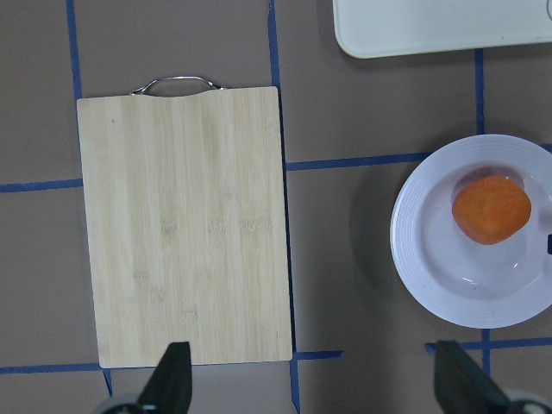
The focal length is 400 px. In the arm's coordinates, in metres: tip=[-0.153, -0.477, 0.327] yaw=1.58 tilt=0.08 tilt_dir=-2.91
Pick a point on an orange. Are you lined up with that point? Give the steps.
Orange: at (492, 209)
Where the gripper would land: (296, 246)
Offset right in the picture ≈ 0.202 m
Offset up in the picture ≈ 0.043 m
Picture right, in the arm's axes = (cos(yaw), sin(yaw)) = (cos(1.58), sin(1.58)) = (-0.009, 1.000)
Picture up, in the arm's axes = (-sin(yaw), cos(yaw)) = (-1.000, -0.009)
Move = offset right · picture right + offset up · picture up = 0.202 · (-0.009, 1.000) + 0.043 · (-1.000, -0.009) = (-0.045, 0.202) m
Target = tip + move = (-0.153, -0.477) + (-0.045, 0.202) = (-0.198, -0.275) m
Length of the move = √((-0.045)² + 0.202²) = 0.207 m
Lined up (within 0.02 m)? 0.207 ≥ 0.02, so no
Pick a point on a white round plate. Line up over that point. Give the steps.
White round plate: at (476, 285)
Where the gripper would land: (296, 246)
Offset right in the picture ≈ 0.215 m
Offset up in the picture ≈ -0.050 m
Picture right, in the arm's axes = (cos(yaw), sin(yaw)) = (cos(1.58), sin(1.58)) = (-0.009, 1.000)
Picture up, in the arm's axes = (-sin(yaw), cos(yaw)) = (-1.000, -0.009)
Move = offset right · picture right + offset up · picture up = 0.215 · (-0.009, 1.000) + (-0.050) · (-1.000, -0.009) = (0.048, 0.215) m
Target = tip + move = (-0.153, -0.477) + (0.048, 0.215) = (-0.105, -0.262) m
Length of the move = √(0.048² + 0.215²) = 0.220 m
Already lined up (within 0.02 m)? 0.220 ≥ 0.02, so no
